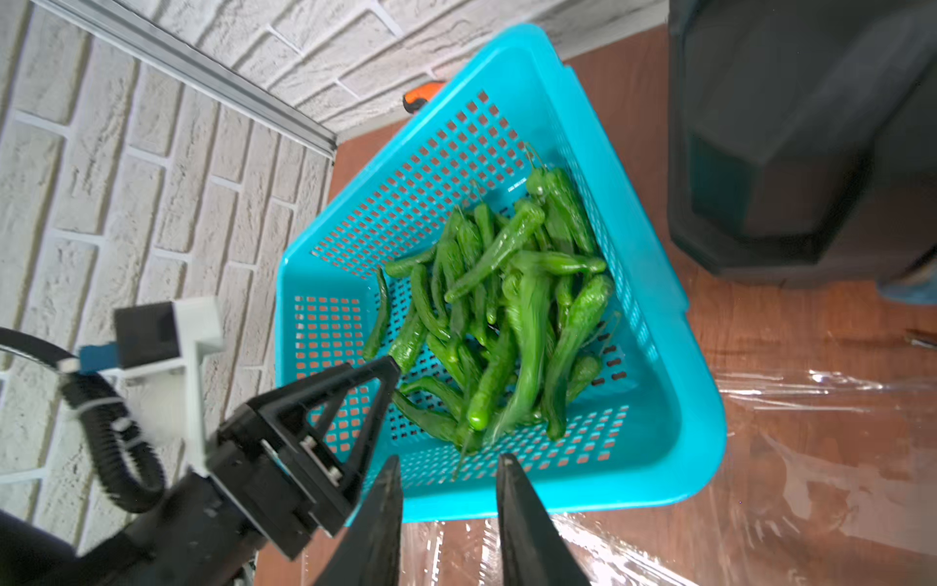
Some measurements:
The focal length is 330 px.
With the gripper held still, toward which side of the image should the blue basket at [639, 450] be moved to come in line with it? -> Left.
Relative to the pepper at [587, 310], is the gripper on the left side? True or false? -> True.
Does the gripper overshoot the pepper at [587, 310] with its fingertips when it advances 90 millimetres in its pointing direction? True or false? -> False.
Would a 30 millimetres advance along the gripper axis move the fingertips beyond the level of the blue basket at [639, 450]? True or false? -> False.
